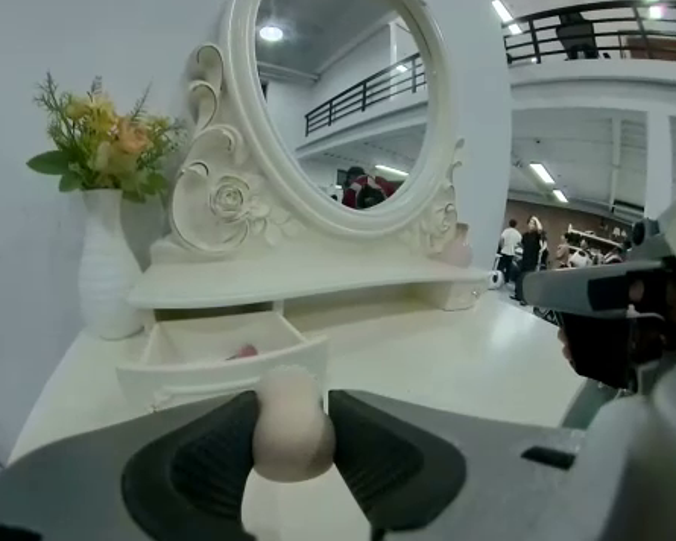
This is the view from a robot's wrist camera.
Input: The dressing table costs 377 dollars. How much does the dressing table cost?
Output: The dressing table costs 377 dollars.
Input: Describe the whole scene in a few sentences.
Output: A gripper holds a rounded beige object in front of a dressing table with an ornate mirror. Flowers in a vase stand on the left. In the background, people are gathered in a large indoor space with a railed upper level.
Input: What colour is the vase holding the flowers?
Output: The vase is white.
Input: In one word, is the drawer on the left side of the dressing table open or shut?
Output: Open
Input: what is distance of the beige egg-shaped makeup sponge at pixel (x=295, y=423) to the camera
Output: 7.8 cm.
